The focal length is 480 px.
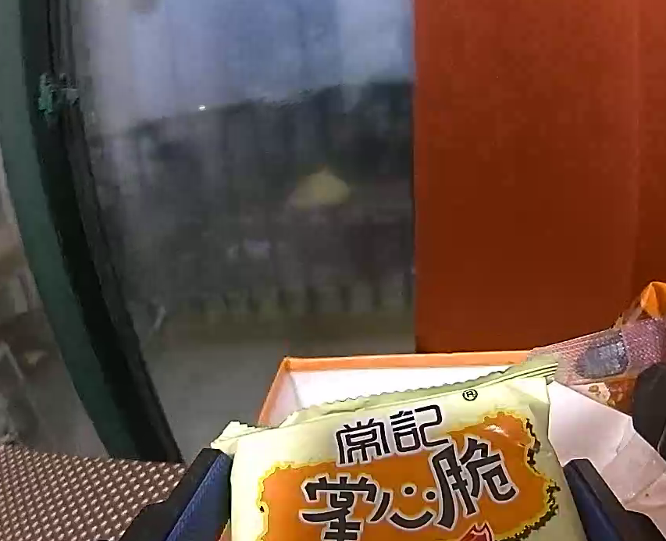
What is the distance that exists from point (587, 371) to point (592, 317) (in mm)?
199

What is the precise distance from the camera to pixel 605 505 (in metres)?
0.073

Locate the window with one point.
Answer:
[250, 59]

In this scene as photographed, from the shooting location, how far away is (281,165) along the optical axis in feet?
1.511

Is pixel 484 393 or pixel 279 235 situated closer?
pixel 484 393

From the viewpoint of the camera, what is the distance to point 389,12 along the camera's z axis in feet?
1.249

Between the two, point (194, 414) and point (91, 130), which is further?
point (194, 414)

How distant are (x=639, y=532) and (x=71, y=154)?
0.572m

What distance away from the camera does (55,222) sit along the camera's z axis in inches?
18.50

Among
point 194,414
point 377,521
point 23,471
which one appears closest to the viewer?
point 377,521

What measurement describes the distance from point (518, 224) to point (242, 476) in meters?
0.216

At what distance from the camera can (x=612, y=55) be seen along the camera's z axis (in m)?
0.207

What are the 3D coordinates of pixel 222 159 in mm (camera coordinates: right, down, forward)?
(-111, -112, 467)

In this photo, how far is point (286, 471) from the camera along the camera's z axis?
9.6 cm

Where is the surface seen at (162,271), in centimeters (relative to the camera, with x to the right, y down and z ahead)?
(-19.6, -0.3, 52.9)

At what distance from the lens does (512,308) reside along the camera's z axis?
283 millimetres

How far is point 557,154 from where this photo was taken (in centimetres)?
23.7

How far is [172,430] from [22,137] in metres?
0.440
